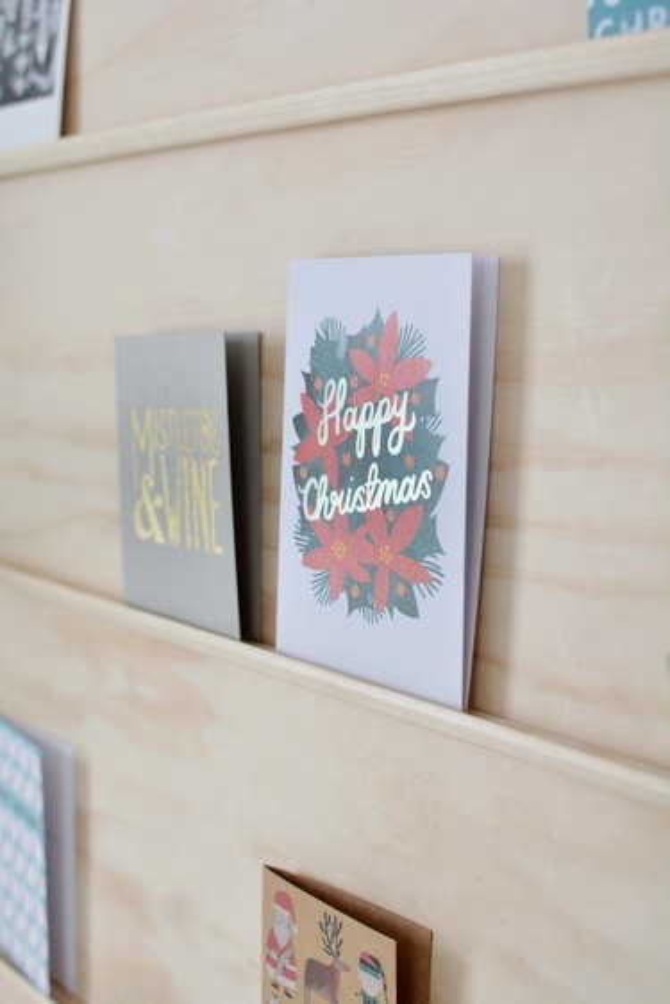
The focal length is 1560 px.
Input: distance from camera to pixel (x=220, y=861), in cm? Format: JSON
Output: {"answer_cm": 74.6}
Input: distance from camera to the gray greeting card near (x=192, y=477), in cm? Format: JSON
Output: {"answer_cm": 72.1}
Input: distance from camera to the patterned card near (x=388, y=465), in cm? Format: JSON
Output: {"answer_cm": 64.4}
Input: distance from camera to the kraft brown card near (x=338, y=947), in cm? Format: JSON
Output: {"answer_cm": 67.2}
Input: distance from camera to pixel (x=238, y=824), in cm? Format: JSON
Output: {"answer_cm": 73.4}
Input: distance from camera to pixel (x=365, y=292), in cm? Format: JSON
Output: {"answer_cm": 64.5}
